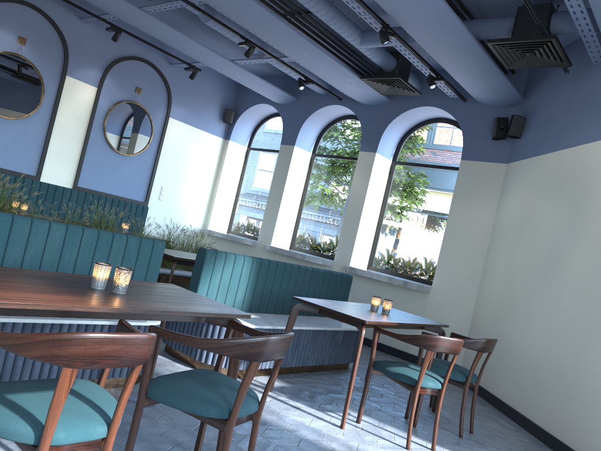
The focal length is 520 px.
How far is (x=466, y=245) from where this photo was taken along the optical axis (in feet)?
21.3

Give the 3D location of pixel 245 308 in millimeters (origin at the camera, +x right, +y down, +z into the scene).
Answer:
(-495, 736, 4643)

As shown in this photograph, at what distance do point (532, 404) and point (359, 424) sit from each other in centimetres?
194

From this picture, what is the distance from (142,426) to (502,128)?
5321 mm

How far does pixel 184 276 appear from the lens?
6.33 meters

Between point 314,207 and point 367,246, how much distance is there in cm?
136

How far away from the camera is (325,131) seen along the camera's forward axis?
8.83 m

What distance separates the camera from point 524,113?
6207 mm

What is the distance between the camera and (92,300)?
2152 millimetres

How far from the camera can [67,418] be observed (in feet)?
5.44

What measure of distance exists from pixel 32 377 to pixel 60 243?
0.83m

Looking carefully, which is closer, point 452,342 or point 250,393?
point 250,393

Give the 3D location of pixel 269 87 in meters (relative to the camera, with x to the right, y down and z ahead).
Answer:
(-0.50, -2.19, 8.23)

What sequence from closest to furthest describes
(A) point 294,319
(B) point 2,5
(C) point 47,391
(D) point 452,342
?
(C) point 47,391 → (D) point 452,342 → (A) point 294,319 → (B) point 2,5

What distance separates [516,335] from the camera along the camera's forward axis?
17.2 feet

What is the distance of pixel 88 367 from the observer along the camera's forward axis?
1553 mm

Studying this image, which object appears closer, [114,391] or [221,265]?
[114,391]

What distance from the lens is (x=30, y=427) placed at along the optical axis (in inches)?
61.9

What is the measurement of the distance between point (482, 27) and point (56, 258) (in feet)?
14.4

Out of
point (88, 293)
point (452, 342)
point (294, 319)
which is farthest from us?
point (294, 319)

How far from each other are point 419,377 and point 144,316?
1.98m

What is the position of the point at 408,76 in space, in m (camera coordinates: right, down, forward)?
(1.43, -1.96, 6.87)
